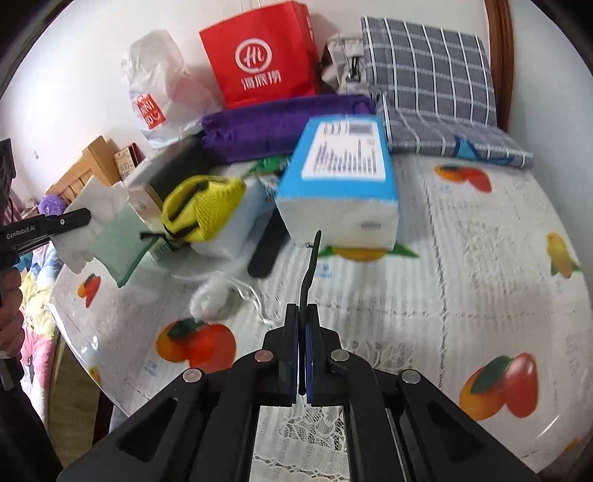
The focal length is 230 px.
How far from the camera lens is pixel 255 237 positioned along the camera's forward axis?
0.214 meters

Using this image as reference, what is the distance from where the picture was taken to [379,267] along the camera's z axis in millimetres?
173

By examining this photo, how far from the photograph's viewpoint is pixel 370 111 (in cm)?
30.2

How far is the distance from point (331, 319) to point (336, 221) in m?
0.072

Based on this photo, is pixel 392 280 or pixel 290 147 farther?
pixel 290 147

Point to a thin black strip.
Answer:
[311, 267]

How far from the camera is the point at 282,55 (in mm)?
346

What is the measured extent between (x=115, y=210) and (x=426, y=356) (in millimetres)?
299

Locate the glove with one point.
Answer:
[99, 204]

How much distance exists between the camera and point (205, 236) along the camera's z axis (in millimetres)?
167

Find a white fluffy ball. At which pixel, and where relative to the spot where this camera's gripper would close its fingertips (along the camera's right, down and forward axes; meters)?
(211, 300), offset (-0.070, 0.001, 0.034)

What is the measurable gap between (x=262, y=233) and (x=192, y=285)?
8.5 cm

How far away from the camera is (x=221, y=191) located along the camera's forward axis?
0.560 ft

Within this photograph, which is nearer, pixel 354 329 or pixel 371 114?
pixel 354 329

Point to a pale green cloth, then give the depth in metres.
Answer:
(118, 244), 0.176 metres

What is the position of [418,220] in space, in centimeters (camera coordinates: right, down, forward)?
(11.0, -3.0, 19.4)

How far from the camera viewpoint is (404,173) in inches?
9.39

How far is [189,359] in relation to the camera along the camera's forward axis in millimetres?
153

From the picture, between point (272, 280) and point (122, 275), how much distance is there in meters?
0.156

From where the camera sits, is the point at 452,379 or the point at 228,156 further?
the point at 228,156

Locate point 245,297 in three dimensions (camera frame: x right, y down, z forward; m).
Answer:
(-0.044, 0.036, 0.176)
